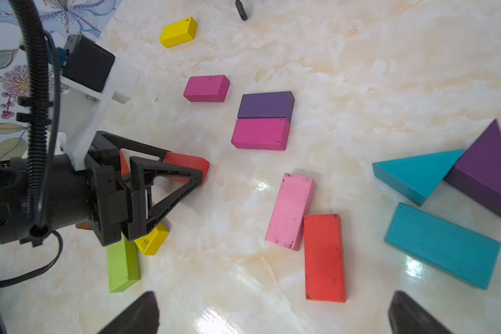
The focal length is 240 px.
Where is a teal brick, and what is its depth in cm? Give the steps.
Location: (443, 244)
Endpoints: (434, 266), (451, 223)
Span in the image = √((451 - 434)² + (266 - 223)²) = 46 px
Physical span ≈ 3.0 cm
Distance from the camera = focal length · physical span / span in the image = 240 · 3.0 / 46 = 15.7 cm
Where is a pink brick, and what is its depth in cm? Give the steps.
Location: (289, 212)
Endpoints: (274, 206), (305, 215)
Span in the image = √((305 - 274)² + (215 - 206)²) = 32 px
Physical span ≈ 2.9 cm
Distance from the camera = focal length · physical span / span in the image = 240 · 2.9 / 32 = 21.8 cm
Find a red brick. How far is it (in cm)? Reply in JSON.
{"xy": [325, 258], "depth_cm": 18.6}
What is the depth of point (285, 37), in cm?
30.0
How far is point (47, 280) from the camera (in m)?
0.334
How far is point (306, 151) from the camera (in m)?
0.239
